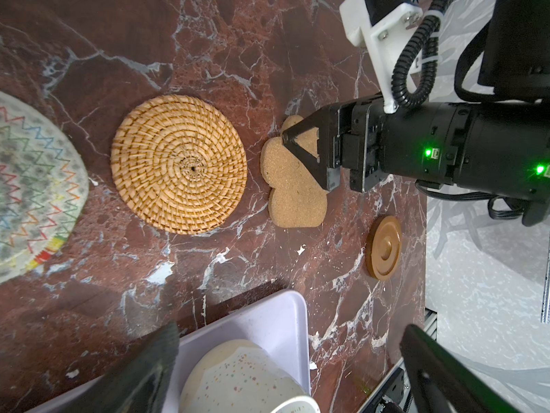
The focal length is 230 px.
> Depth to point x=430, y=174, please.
It's 16.5 centimetres away.
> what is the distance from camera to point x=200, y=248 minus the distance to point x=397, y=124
About 4.3 centimetres further away.
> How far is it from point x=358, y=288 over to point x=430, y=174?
It comes to 26.1 centimetres.
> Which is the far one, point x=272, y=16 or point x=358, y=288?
It would be point x=358, y=288.
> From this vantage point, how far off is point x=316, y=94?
28.6 centimetres or so.
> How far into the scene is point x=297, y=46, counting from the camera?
About 26.3 centimetres.
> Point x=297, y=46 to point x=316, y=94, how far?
The distance is about 5.3 centimetres.
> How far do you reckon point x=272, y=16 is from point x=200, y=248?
It's about 23.1 centimetres.
